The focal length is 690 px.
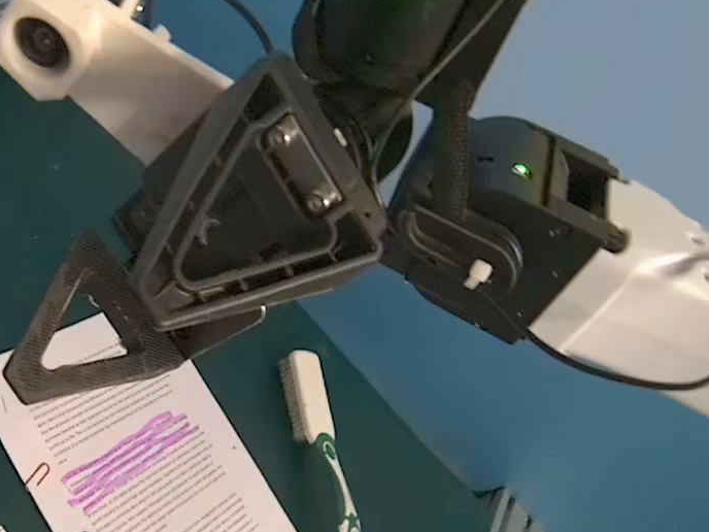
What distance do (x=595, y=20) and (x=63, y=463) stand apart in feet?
1.702

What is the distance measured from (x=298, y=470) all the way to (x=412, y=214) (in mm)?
426

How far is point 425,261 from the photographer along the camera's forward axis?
0.959 ft

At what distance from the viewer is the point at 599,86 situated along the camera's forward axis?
0.660 metres

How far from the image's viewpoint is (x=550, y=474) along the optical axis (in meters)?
0.819

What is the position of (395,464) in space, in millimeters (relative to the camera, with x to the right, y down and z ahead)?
(37, 199, 764)

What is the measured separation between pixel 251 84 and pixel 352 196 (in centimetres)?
4.2

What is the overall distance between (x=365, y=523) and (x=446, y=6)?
52.4cm

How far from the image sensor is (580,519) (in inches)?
32.81

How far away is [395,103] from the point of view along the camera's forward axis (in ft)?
0.943

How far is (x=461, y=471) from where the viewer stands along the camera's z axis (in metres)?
0.847

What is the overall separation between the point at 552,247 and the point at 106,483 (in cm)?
36.4

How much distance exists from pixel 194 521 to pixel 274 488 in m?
0.101

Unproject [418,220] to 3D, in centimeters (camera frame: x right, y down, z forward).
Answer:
(2.0, -1.4, 28.8)

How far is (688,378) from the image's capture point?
0.323m

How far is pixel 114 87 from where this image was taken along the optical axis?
0.756 feet

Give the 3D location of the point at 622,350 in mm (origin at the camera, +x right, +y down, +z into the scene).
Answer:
(98, 34, 316)

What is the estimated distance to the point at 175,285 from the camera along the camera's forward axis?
8.57 inches
